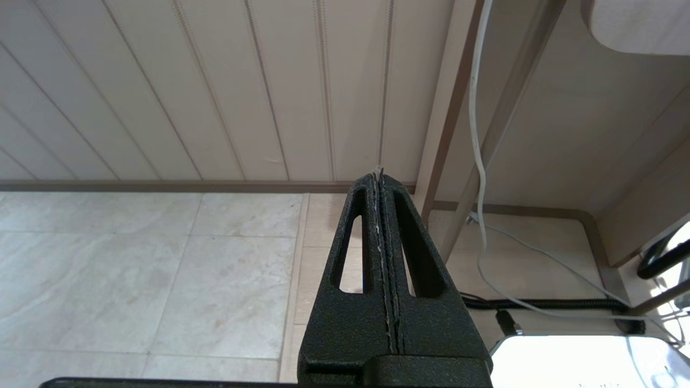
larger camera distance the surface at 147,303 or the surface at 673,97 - The surface at 147,303.
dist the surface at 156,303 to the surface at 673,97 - 1143mm.
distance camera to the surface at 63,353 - 756mm.
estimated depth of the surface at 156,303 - 815mm.
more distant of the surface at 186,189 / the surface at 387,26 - The surface at 186,189.
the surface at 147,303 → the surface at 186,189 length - 327mm.
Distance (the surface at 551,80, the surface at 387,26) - 306mm.
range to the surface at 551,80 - 613mm.
